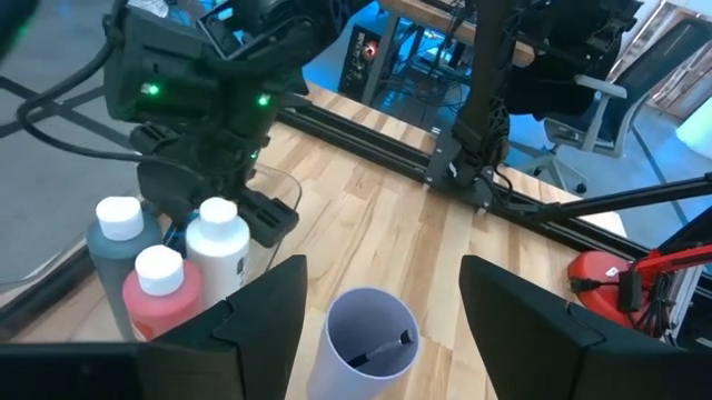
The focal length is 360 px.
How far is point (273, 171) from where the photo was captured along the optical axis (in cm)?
57.3

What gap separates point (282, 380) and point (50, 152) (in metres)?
1.986

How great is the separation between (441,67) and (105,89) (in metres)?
2.638

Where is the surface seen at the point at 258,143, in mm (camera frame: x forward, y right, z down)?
(329, -91, -55)

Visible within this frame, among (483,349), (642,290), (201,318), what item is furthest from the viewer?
(642,290)

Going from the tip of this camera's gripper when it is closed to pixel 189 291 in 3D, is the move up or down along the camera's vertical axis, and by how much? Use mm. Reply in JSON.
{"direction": "down", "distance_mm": 42}

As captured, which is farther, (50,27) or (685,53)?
(50,27)

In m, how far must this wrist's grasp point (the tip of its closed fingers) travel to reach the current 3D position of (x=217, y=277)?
0.229

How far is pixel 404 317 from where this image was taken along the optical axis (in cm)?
30.1

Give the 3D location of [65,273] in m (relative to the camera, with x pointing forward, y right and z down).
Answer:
(0.364, -0.299, 0.072)

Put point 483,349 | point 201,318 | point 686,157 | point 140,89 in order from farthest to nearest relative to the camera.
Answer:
1. point 686,157
2. point 140,89
3. point 483,349
4. point 201,318

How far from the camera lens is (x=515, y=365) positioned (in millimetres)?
78

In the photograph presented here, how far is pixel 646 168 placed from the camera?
3.011 meters

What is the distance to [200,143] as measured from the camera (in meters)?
0.304

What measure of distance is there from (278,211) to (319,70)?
2.486 metres

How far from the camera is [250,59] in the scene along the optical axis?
26.3 centimetres

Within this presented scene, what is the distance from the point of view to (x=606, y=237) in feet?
2.134

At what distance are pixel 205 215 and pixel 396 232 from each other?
32.8 cm

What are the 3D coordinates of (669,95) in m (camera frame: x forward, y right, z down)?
(3.843, 3.352, -1.171)

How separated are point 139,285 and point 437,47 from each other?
2825 mm

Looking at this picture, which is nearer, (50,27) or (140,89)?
(140,89)

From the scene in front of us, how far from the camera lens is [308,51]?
0.921 ft

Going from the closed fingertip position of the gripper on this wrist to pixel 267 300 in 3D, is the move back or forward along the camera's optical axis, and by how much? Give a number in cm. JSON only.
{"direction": "back", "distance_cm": 3.7}

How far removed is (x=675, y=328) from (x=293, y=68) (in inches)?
26.42

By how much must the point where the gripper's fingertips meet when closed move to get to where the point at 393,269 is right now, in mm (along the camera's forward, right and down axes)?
(387, 38, 72)

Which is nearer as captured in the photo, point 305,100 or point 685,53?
point 305,100

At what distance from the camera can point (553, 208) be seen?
0.612 meters
